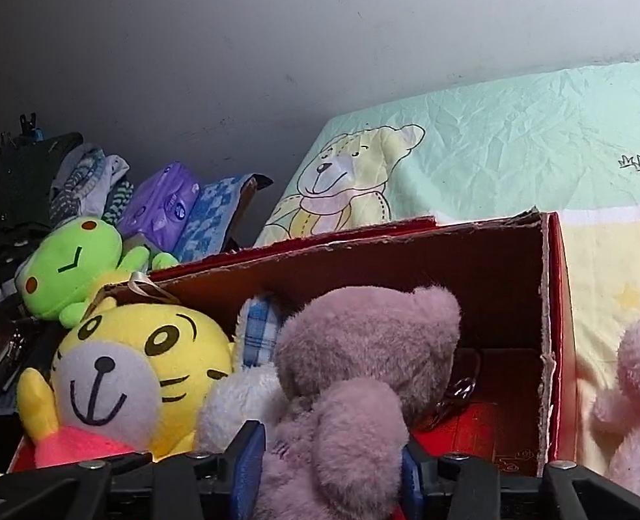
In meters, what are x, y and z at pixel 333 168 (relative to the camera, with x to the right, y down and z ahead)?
(0.014, -0.103, 0.544)

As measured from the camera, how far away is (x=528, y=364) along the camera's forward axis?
22.4 cm

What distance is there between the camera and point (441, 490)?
9.0cm

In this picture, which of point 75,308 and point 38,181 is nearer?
point 75,308

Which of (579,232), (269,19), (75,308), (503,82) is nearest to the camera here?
(579,232)

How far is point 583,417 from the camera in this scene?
223mm

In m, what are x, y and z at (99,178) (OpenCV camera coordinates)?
(-0.347, -0.136, 0.710)

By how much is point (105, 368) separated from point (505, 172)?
35.2 centimetres

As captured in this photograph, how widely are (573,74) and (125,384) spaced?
0.523 meters

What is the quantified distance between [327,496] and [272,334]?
0.499 ft

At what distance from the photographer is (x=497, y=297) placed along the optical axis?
0.213m

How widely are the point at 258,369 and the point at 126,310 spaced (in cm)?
10.0

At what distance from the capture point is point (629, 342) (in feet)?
0.632

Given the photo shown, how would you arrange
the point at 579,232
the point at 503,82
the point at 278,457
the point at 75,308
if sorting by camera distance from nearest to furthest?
the point at 278,457 < the point at 579,232 < the point at 75,308 < the point at 503,82

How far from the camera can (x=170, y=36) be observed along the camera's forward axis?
631 mm

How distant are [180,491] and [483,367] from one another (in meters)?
0.193

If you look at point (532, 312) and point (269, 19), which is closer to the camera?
point (532, 312)

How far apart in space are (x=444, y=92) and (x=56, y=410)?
528 mm

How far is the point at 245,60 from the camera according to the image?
0.632 metres

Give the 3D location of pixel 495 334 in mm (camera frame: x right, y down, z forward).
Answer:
(89, 37, 233)

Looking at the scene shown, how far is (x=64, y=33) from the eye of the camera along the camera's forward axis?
66.8 centimetres

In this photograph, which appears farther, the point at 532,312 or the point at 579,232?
the point at 579,232

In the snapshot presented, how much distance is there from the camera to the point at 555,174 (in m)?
0.373
